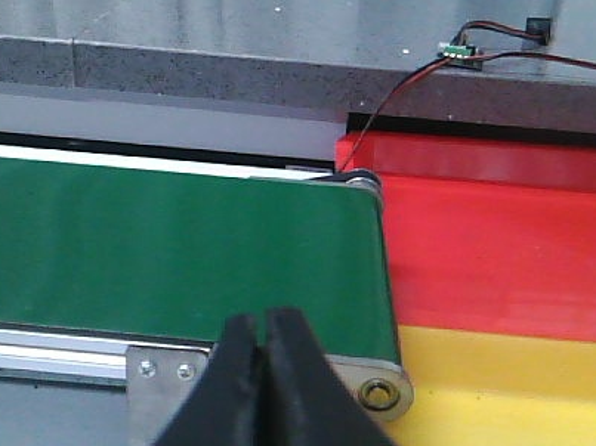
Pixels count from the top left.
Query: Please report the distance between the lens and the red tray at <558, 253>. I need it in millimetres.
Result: 513
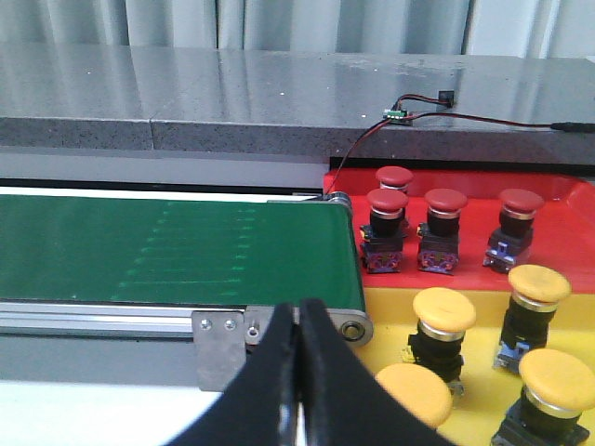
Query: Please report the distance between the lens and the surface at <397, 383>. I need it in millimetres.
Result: 232
